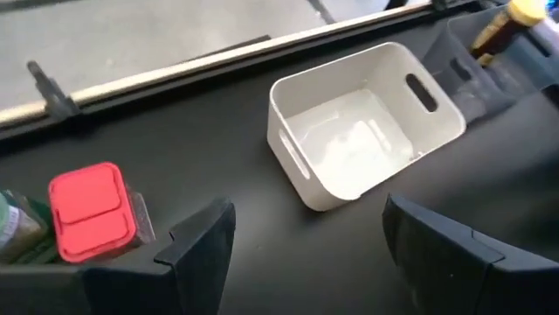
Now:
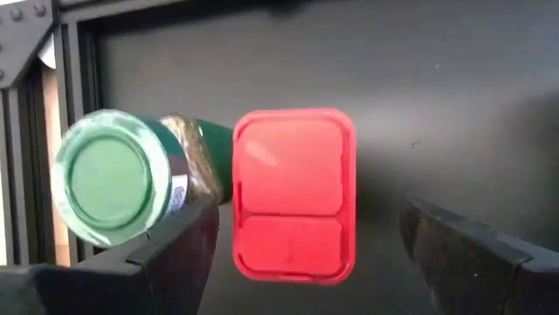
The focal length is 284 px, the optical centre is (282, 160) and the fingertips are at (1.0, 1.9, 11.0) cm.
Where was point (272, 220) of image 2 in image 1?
[80, 224]
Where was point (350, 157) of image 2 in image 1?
[117, 181]
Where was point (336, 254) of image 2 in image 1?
[122, 225]
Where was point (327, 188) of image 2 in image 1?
[109, 196]
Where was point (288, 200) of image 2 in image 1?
[89, 208]
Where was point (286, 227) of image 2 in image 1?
[89, 223]
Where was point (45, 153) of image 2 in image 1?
out of view
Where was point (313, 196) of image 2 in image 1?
[102, 202]
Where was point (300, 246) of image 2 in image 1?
[99, 230]
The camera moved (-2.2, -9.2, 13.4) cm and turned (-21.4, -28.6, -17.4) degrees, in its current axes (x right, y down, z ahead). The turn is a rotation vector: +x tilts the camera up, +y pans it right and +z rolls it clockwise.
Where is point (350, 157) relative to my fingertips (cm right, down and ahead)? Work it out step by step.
In image 1: (117, 181)
Lens distortion: small
Without the rotation = (117, 181) rotated by (21.4, 28.6, 17.4) degrees = (286, 49)
Shift in y = 49 - 157 = -108 px
Pixels from centre = 49 - 160 = -111 px
Depth = (focal length * move down - pixels from centre * move ahead) / shift = (284 * (-9.2) - (-111) * 13.4) / (-108) = (-2612.8 - (-1487.4)) / (-108) = -1125.4 / (-108) = 10.4 cm
Right of the camera = (x - centre x) * depth / focal length = (350 - 282) * 10.4 / 284 = 2.5 cm
Down from the camera = (y - centre y) * depth / focal length = (157 - 160) * 10.4 / 284 = -0.1 cm
Offset = (right, down, depth) - fingertips = (2.5, -0.1, 10.4) - (1.0, 1.9, 11.0) = (1.5, -2.0, -0.6) cm
Is that point where the fingertips would close? no
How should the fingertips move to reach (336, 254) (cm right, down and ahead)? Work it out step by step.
In image 1: (122, 225)
Lens distortion: small
Without the rotation = (122, 225) rotated by (21.4, 28.6, 17.4) degrees = (282, 91)
Shift in y = 91 - 254 = -163 px
Pixels from centre = 91 - 160 = -69 px
Depth = (focal length * move down - pixels from centre * move ahead) / shift = (284 * (-9.2) - (-69) * 13.4) / (-163) = (-2612.8 - (-924.6)) / (-163) = -1688.2 / (-163) = 10.4 cm
Right of the camera = (x - centre x) * depth / focal length = (336 - 282) * 10.4 / 284 = 2.0 cm
Down from the camera = (y - centre y) * depth / focal length = (254 - 160) * 10.4 / 284 = 3.4 cm
Offset = (right, down, depth) - fingertips = (2.0, 3.4, 10.4) - (1.0, 1.9, 11.0) = (1.0, 1.5, -0.6) cm
Is that point where the fingertips would close? maybe
